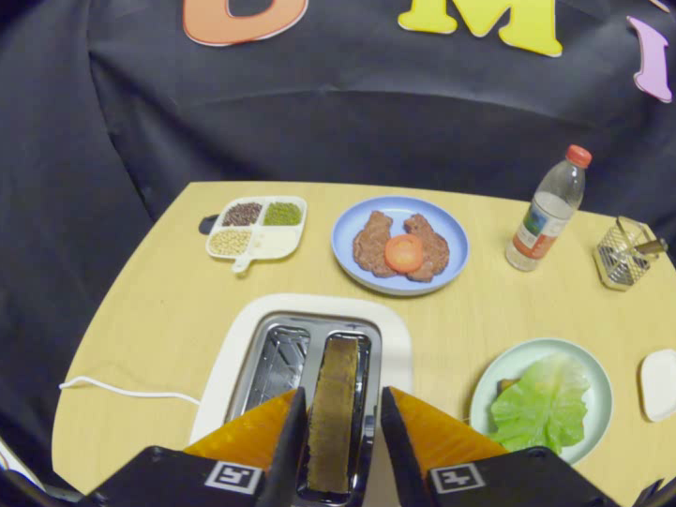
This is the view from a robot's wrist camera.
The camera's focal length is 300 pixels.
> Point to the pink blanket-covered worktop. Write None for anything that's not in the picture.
None
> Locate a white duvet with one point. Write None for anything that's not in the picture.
None
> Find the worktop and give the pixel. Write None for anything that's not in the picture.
163,311
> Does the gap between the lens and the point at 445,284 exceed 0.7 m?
No
